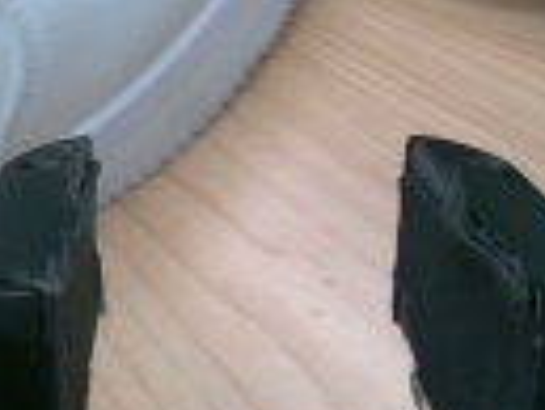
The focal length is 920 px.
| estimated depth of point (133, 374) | 0.205 m |
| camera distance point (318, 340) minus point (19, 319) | 0.129 m |
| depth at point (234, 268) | 0.214 m |
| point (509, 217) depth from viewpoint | 0.088 m |
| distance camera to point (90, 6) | 0.196 m |
